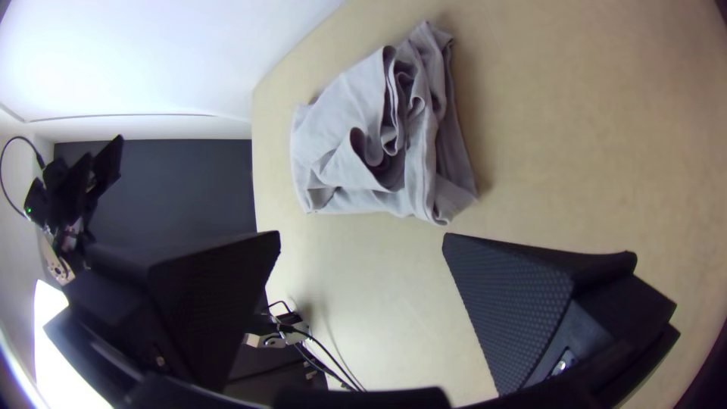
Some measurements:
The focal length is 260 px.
- Pick the farther one: the spot at (322, 253) or the spot at (575, 250).
= spot at (322, 253)
- What's farther from the viewpoint: the spot at (505, 232) or the spot at (563, 245)?
= spot at (505, 232)
- Which is the more distant of the spot at (476, 188) and the spot at (405, 338)?
= spot at (405, 338)
- is the spot at (459, 48) further away than 17 cm from cam
(Y/N)
= Y
- Distance of the spot at (505, 232) relative to the spot at (322, 253) in centimetres?
= 34.2
- Roughly how far is the spot at (563, 245) from the spot at (476, 188) in the actual scene in centimetres?
= 10.4
- I want to know how far the spot at (575, 250) is from the spot at (459, 48). Give it in centimetres.
= 23.0
